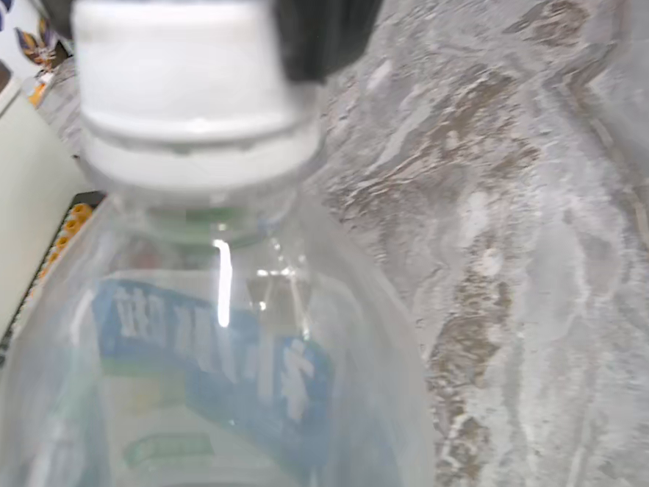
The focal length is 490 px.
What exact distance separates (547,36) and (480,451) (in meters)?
0.275

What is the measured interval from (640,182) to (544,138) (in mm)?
55

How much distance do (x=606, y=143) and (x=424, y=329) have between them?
0.148 meters

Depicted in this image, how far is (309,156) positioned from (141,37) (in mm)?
29

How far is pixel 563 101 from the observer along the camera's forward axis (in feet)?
1.124

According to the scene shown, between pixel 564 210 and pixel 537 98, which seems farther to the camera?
pixel 537 98

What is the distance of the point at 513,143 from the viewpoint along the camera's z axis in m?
0.336

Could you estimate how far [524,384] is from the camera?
0.257 m

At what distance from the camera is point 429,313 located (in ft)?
0.944

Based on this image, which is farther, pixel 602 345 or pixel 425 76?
pixel 425 76

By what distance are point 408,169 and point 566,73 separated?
11.6cm

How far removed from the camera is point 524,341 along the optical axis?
268mm

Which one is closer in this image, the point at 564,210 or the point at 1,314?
the point at 564,210

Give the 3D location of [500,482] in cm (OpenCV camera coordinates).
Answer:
(7.0, 9.3, 23.8)

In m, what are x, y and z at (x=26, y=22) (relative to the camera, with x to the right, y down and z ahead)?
(-0.446, -0.310, 0.644)

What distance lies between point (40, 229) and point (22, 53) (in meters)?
0.424

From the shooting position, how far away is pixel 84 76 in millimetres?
62

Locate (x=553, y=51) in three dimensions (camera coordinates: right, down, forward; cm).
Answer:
(15.1, -12.6, 37.0)

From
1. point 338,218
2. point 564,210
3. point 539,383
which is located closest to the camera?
point 539,383

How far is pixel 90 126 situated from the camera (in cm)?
6.4

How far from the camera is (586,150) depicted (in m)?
0.318

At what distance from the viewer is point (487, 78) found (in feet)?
1.230

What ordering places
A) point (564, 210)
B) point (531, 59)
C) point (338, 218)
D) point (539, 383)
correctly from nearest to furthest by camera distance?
point (539, 383), point (564, 210), point (338, 218), point (531, 59)
